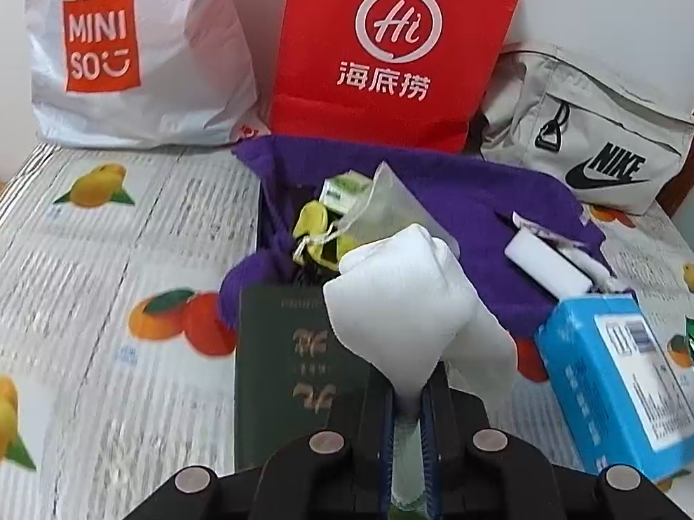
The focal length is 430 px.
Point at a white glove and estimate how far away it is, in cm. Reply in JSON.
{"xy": [404, 315], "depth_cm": 9.4}
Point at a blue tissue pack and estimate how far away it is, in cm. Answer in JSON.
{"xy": [621, 378], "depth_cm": 26.6}
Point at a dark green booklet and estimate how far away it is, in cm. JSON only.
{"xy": [298, 378], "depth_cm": 20.3}
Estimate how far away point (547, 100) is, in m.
0.481
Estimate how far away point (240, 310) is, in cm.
22.5
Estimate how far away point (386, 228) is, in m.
0.329
